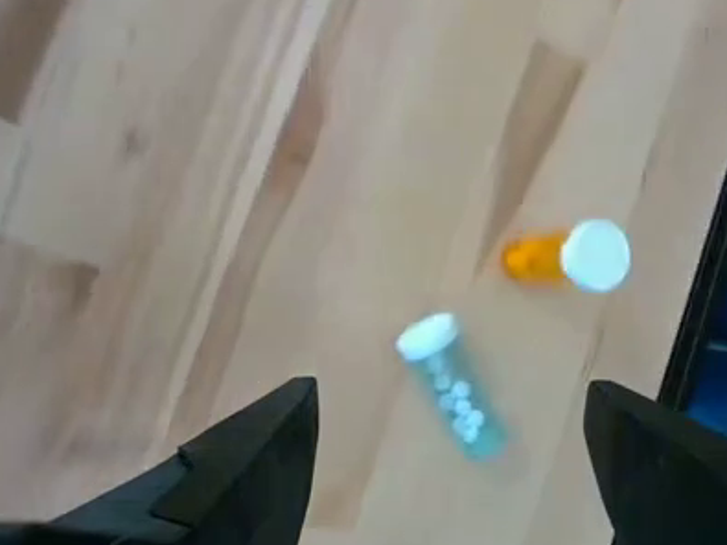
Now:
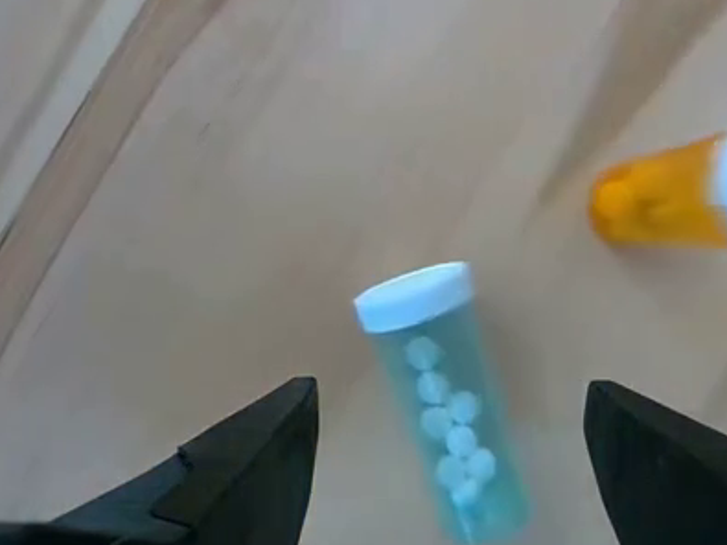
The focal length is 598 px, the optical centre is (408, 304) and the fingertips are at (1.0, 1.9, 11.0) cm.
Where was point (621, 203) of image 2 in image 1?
[519, 262]
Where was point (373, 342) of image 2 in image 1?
[406, 362]
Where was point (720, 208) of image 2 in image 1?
[567, 275]
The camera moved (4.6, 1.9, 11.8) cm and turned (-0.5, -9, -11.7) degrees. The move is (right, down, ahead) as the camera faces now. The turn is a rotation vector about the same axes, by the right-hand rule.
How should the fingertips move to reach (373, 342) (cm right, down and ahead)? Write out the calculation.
In image 1: (406, 362)
Lens distortion: small
With the camera's turn undone = (406, 362) rotated by (0.5, 9, 11.7) degrees = (489, 365)
Shift in x = 489 - 373 = 116 px
Pixels from centre = 489 - 408 = 81 px
Depth = (focal length * move right - pixels from centre * move ahead) / shift = (598 * 4.6 - 81 * 11.8) / 116 = (2750.8 - 955.8) / 116 = 1795 / 116 = 15.5 cm
Right of the camera = (x - centre x) * depth / focal length = (373 - 408) * 15.5 / 598 = -0.9 cm
Down from the camera = (y - centre y) * depth / focal length = (342 - 304) * 15.5 / 598 = 1.0 cm
From the fingertips = (right, down, depth) - fingertips = (-0.9, 1.0, 15.5) - (1.0, 1.9, 11.0) = (-1.9, -0.9, 4.5) cm
Between the fingers? no
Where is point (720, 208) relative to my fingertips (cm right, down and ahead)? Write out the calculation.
In image 1: (567, 275)
Lens distortion: small
With the camera's turn undone = (567, 275) rotated by (0.5, 9, 11.7) degrees = (676, 313)
Shift in y = 313 - 208 = 105 px
Pixels from centre = 313 - 304 = 9 px
Depth = (focal length * move down - pixels from centre * move ahead) / shift = (598 * 1.9 - 9 * 11.8) / 105 = (1136.2 - 106.2) / 105 = 1030 / 105 = 9.8 cm
Right of the camera = (x - centre x) * depth / focal length = (720 - 408) * 9.8 / 598 = 5.1 cm
Down from the camera = (y - centre y) * depth / focal length = (208 - 304) * 9.8 / 598 = -1.6 cm
From the fingertips = (right, down, depth) - fingertips = (5.1, -1.6, 9.8) - (1.0, 1.9, 11.0) = (4.1, -3.5, -1.2) cm
Between the fingers? no
